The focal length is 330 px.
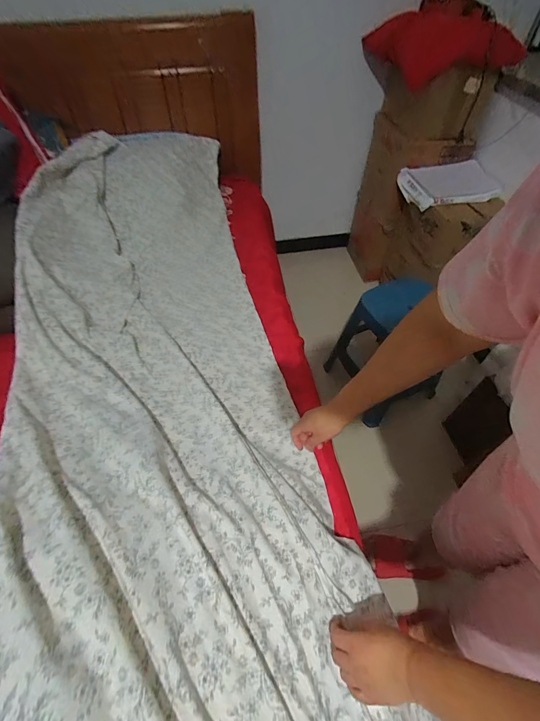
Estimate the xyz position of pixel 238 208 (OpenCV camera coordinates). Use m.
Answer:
(-0.137, -0.652, 1.388)

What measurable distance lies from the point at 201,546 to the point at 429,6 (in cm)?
170.9

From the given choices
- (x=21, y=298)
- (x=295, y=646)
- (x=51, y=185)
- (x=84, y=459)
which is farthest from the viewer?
(x=51, y=185)

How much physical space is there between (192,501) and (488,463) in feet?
1.75

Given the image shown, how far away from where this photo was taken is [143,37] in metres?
1.15

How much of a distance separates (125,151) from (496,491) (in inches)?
59.08

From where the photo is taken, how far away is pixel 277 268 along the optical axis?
3.731 feet

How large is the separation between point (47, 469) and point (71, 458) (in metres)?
0.06

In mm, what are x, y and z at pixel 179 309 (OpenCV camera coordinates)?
(-295, -165, 1050)

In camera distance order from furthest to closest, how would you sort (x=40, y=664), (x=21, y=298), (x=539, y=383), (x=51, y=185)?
1. (x=51, y=185)
2. (x=21, y=298)
3. (x=40, y=664)
4. (x=539, y=383)

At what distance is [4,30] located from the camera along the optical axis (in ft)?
3.47

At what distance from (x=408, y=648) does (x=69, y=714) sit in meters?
0.39

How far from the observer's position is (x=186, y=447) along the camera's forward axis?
2.362ft

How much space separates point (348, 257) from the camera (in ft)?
6.59

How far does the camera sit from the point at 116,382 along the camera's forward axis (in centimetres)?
77.4

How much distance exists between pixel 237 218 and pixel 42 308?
869mm

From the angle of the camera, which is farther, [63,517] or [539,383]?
[63,517]

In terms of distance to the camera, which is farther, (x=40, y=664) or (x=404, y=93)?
(x=404, y=93)

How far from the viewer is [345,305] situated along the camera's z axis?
2.26 m

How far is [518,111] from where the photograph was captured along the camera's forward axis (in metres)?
1.16

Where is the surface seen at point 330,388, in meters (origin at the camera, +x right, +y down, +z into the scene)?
(0.277, 0.129, 1.508)

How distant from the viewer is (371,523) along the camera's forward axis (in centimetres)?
115.1
